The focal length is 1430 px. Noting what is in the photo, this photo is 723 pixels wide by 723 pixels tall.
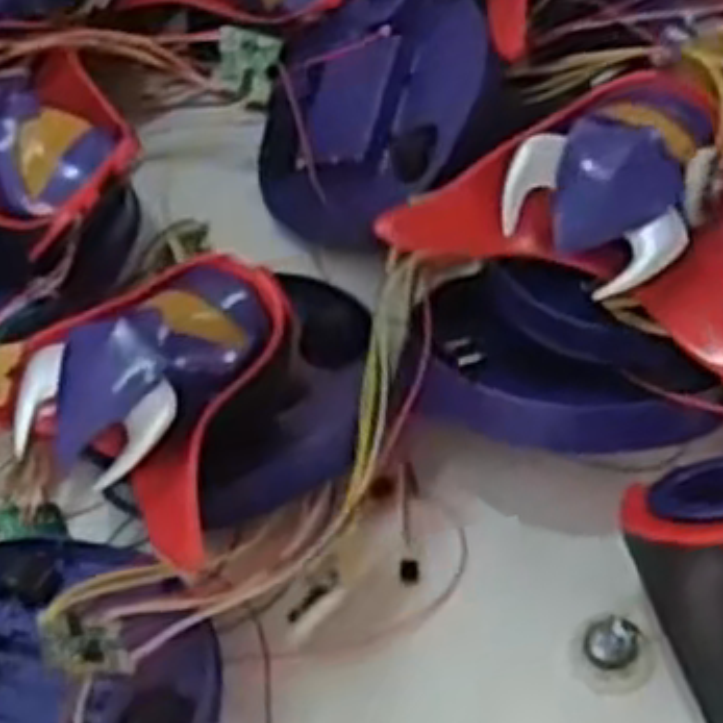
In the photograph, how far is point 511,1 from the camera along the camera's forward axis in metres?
0.535

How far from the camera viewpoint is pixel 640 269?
464 mm

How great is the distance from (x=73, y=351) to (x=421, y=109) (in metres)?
0.170

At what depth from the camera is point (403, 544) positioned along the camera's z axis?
47.5 centimetres

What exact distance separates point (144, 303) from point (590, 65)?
7.74 inches

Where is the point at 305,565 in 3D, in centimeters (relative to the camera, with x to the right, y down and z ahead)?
(-1.8, 6.5, 45.1)

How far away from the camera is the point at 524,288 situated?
1.611ft

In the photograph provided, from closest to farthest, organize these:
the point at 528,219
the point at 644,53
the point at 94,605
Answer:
the point at 94,605
the point at 528,219
the point at 644,53

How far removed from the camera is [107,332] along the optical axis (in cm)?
45.9

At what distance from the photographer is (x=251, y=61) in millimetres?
566

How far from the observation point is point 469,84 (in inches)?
20.98

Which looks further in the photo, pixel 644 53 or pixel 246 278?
pixel 644 53

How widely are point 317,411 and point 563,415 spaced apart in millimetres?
87

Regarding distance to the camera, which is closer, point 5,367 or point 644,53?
point 5,367

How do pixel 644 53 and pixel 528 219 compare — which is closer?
pixel 528 219

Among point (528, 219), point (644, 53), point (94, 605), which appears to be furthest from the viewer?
point (644, 53)

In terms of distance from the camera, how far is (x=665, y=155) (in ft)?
1.548

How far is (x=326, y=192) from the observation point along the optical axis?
0.548 meters

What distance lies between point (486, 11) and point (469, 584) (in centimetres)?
22.0

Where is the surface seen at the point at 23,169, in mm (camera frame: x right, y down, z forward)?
(-121, -68, 511)

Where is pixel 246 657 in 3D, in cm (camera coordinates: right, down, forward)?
(-3.5, 9.1, 44.0)

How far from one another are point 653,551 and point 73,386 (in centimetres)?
18.8

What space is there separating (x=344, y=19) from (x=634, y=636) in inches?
10.72
